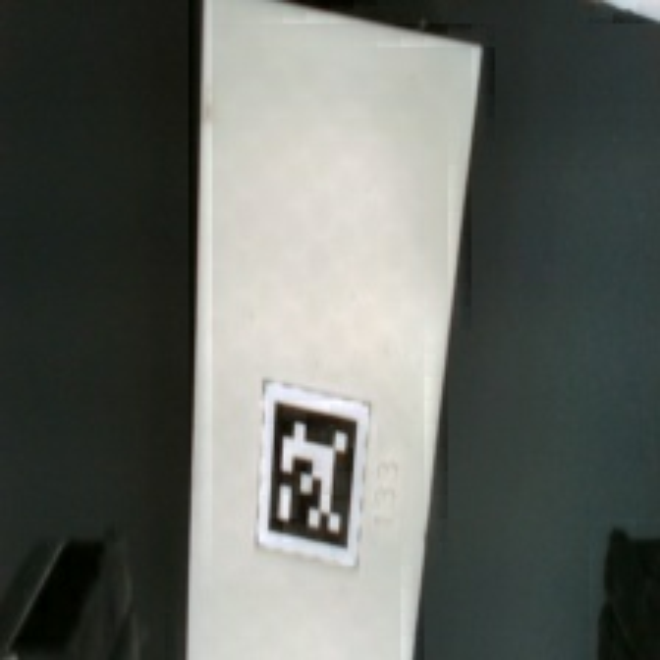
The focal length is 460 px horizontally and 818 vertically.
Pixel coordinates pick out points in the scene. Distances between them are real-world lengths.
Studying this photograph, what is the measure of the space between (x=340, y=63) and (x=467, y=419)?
0.241 feet

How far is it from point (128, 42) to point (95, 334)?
0.050 metres

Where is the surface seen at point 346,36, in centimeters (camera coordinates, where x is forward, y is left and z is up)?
(10.4, -0.3, 3.6)

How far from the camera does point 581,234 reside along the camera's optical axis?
0.133 metres

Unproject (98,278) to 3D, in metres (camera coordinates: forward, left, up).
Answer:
(0.141, 0.071, 0.008)

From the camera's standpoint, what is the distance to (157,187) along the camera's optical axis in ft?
0.446

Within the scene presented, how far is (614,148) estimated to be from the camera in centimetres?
12.9

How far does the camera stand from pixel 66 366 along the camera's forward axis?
14.6 centimetres

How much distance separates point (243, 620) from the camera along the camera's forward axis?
12.7cm

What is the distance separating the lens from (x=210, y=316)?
0.114 metres

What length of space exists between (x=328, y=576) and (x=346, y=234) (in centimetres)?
5.2

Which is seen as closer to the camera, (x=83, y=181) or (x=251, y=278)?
(x=251, y=278)

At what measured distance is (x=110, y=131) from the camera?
0.440ft

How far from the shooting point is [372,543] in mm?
122

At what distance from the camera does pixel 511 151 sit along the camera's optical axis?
0.130 metres

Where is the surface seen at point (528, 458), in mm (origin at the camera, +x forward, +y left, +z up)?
(144, -60, -23)

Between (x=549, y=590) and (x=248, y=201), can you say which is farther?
(x=549, y=590)

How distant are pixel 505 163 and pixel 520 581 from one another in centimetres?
7.6

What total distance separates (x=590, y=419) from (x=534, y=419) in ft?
0.055

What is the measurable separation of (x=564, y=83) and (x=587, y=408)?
0.055 m
